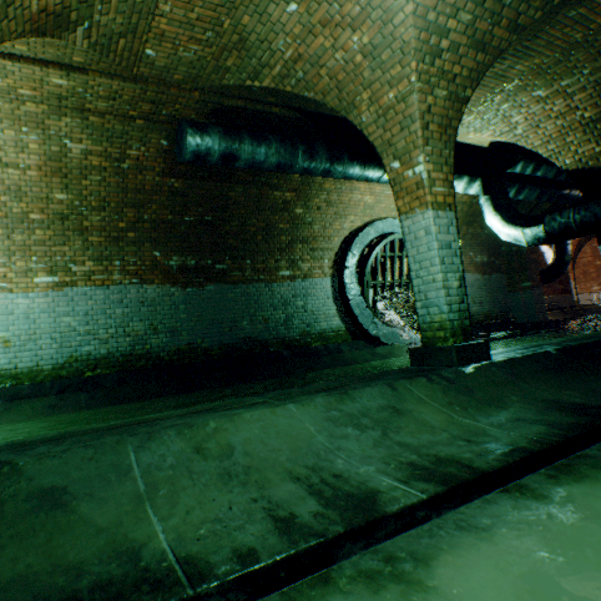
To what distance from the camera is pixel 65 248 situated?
6912mm

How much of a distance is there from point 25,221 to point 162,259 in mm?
2466

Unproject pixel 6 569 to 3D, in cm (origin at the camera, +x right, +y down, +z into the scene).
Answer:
(-125, 114, 158)

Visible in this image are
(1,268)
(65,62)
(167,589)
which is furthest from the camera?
(1,268)

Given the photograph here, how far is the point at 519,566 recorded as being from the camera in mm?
1703

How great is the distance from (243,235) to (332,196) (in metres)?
2.44

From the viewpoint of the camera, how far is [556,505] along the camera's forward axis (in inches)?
86.8

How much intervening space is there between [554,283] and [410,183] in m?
24.9

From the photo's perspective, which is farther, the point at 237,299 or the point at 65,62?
the point at 237,299

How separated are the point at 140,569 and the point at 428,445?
2000 mm

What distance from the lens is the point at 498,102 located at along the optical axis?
7.62 metres

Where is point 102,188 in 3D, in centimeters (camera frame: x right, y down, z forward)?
(-363, -204, 698)

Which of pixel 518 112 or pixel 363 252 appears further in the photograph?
pixel 363 252

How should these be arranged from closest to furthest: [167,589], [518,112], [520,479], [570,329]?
[167,589], [520,479], [518,112], [570,329]

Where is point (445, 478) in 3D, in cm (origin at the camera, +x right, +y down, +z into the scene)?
(81, 101, 235)

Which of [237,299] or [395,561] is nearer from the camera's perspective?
[395,561]

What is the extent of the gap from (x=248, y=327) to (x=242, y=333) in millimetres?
207

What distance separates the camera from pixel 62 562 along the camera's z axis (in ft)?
5.34

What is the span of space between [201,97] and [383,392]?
5050 mm

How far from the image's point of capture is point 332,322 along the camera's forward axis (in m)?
10.1

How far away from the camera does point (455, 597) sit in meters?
1.54

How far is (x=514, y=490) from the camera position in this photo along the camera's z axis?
95.5 inches

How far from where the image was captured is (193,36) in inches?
192
